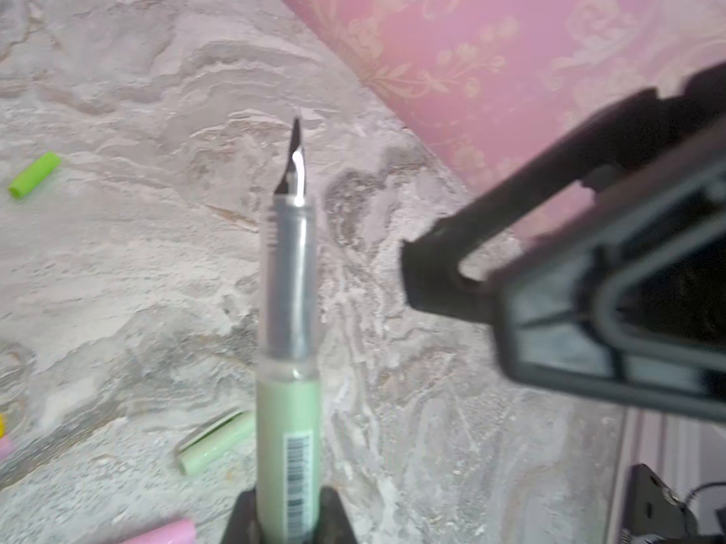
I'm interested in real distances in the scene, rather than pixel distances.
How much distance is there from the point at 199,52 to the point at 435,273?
44.9cm

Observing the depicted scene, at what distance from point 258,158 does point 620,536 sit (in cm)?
44.9

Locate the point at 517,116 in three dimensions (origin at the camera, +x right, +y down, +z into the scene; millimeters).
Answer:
(192, -187, 608)

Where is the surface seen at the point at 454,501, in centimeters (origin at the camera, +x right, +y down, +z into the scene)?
(6.5, 16.0, 35.9)

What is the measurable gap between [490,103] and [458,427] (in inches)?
15.88

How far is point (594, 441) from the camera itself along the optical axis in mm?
484

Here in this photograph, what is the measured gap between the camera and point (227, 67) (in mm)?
474

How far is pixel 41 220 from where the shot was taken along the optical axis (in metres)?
0.28

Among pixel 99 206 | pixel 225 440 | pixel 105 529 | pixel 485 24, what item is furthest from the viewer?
pixel 485 24

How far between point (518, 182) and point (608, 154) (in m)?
0.03

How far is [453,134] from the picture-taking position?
2.148ft

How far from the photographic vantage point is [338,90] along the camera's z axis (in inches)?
22.36

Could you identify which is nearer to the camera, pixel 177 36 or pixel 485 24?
pixel 177 36

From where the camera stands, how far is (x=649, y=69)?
1.739ft

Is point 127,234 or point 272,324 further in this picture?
point 127,234

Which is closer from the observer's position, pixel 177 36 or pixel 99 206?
pixel 99 206

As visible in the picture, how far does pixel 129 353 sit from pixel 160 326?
0.03m

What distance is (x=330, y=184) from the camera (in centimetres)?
46.8

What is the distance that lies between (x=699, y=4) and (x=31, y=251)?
2.076 feet

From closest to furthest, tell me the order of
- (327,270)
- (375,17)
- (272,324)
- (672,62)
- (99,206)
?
(272,324) < (99,206) < (327,270) < (672,62) < (375,17)

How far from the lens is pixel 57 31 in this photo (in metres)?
0.37

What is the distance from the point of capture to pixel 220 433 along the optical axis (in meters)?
0.27

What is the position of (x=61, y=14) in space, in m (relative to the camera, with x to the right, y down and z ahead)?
(-0.288, -0.231, 0.383)
